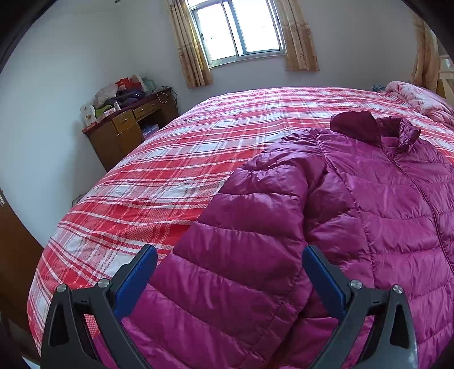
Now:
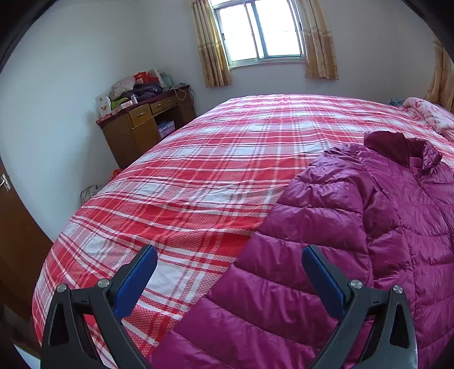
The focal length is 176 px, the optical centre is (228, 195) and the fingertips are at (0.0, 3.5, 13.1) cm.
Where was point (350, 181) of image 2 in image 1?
[293, 163]
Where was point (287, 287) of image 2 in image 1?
[214, 273]
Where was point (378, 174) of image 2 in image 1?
[335, 155]
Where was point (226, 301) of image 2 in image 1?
[160, 285]
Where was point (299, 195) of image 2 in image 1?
[238, 183]
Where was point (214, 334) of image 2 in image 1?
[146, 313]
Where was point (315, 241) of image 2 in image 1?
[243, 227]
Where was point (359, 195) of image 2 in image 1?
[303, 177]
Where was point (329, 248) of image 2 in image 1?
[254, 233]
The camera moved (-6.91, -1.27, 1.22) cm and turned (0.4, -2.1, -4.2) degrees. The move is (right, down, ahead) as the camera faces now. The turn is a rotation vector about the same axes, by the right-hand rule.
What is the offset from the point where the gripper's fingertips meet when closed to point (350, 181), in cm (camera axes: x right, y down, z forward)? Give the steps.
Match in image 1: (293, 163)
Lens distortion: too large to triangulate
Depth by eye ≈ 18.6 cm
Right of the camera ≈ 15.8 cm
Down from the camera ≈ -1.9 cm
Offset = (right, down, depth) - fingertips = (15.8, -1.9, 18.6) - (0.0, 3.5, 13.1) = (15.8, -5.4, 5.5) cm
Is that point where the fingertips would close? no
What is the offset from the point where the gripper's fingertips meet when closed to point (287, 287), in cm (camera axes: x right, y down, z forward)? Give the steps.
Match in image 1: (214, 273)
Lens distortion: too large to triangulate
Depth by eye ≈ 14.0 cm
Right of the camera ≈ 5.4 cm
Down from the camera ≈ 8.6 cm
Offset = (right, down, depth) - fingertips = (5.4, 8.6, 14.0) - (0.0, 3.5, 13.1) = (5.4, 5.1, 0.9) cm
Is that point where the fingertips would close? no
